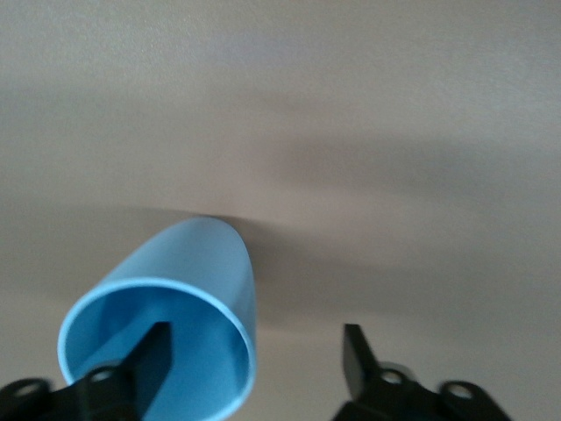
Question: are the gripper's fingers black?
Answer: yes, they're black

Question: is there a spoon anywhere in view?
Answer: no, there's no spoon

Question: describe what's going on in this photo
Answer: a light blue cup is lying on its side on a plain greyish-beige surface, with its open end facing the camera. two black gripper fingers come in from the bottom edge, and the left one overlaps the cup's opening. soft shadows fall across the surface.

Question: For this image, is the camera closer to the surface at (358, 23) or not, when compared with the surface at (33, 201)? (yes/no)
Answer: Yes.

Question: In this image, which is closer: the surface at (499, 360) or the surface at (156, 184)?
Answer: surface at (156, 184)

